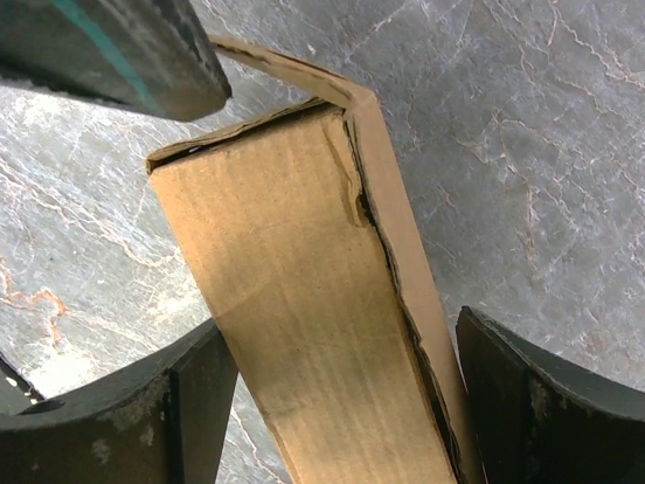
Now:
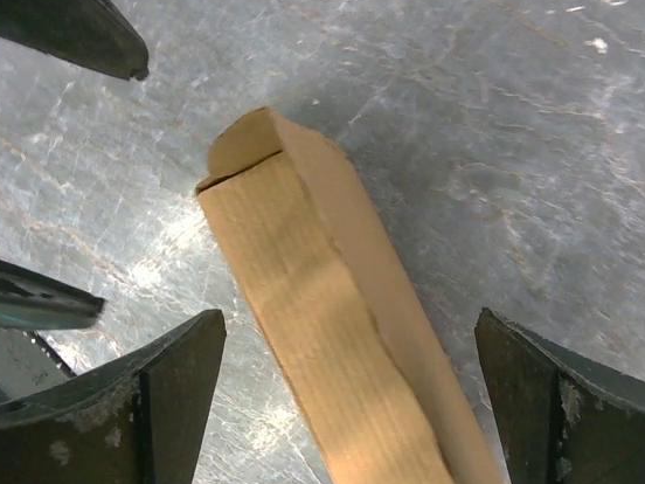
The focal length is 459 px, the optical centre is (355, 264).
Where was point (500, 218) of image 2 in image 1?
[524, 193]
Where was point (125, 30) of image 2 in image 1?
moved
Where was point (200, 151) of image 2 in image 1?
hidden
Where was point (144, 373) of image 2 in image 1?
on the gripper
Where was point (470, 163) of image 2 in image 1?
[510, 119]
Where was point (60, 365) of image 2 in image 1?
out of view
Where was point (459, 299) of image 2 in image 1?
[453, 277]
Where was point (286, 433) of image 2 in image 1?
hidden
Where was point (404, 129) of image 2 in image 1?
[444, 54]
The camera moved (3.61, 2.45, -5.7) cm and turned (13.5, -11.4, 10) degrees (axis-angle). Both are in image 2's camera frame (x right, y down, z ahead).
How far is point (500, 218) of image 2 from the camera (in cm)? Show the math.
Match in image 1: (524, 193)
Lens distortion: small
With the camera's turn undone = (524, 193) rotated by (-13.5, 11.4, -10) degrees = (626, 261)
Disparity in x = 626 − 500 = 126 px
Pixels from centre = 626 − 355 = 271 px
Depth = (focal length × move right − pixels from centre × move ahead) ÷ disparity = (459 × 3.61 − 271 × (-5.7)) ÷ 126 = (1656.99 − (-1544.7)) ÷ 126 = 3201.69 ÷ 126 = 25.4 cm
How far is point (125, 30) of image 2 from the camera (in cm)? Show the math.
Match in image 1: it moved, so can't triangulate
Estimated depth ≈ 11.5 cm
